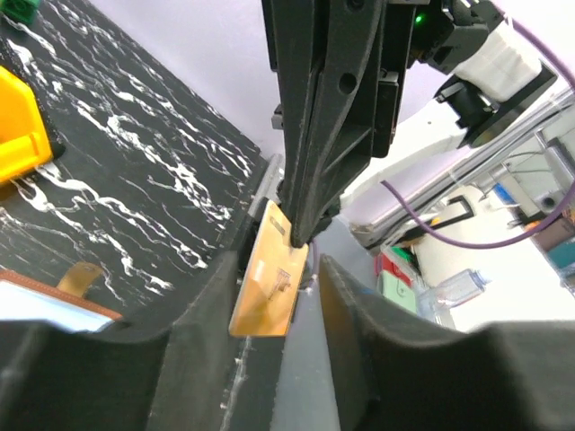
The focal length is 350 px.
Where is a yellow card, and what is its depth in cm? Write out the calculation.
Location: (268, 292)
Edges: (256, 335), (290, 223)
Size in pixels = sqrt((290 - 256)^2 + (335 - 223)^2) = 117 px
Real size ≈ 5.5 cm
Depth = focal length * real size / size in pixels = 350 * 5.5 / 117 = 16.5 cm
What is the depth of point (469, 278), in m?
0.714
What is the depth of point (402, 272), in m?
0.814
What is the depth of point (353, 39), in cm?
15.3
